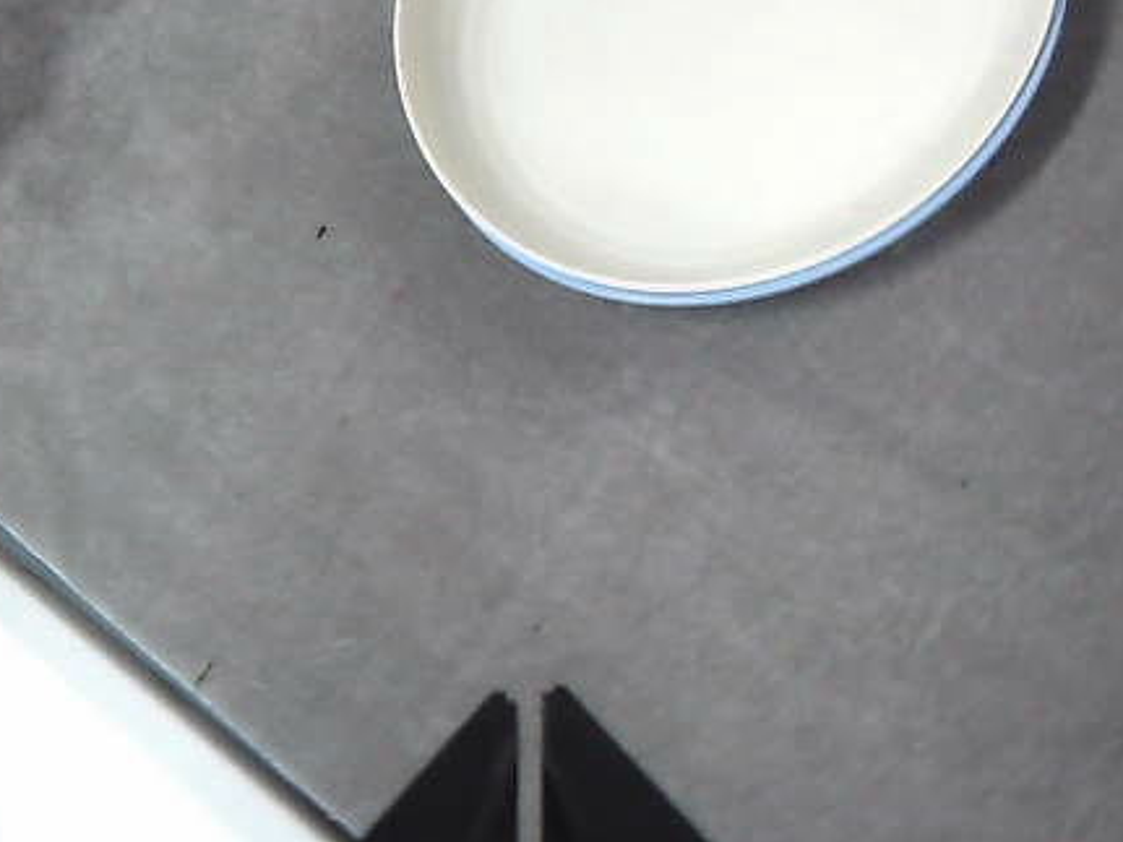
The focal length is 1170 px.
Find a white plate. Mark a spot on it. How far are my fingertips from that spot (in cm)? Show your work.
Where the fingertips would meet: pixel (533, 729), depth ~ 12.3 cm
White plate: pixel (707, 58), depth ~ 38.0 cm
Forward = object depth - fingertip depth = 38.0 - 12.3 = 25.7 cm
Right of the fingertips ~ 5.8 cm
Down from the fingertips ~ -15.5 cm
Total distance = sqrt(forward**2 + right**2 + down**2) = sqrt(25.7**2 + 5.8**2 + (-15.5)**2) = 30.6 cm
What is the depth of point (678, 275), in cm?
35.2
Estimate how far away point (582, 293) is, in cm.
37.9
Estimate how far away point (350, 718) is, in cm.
36.2
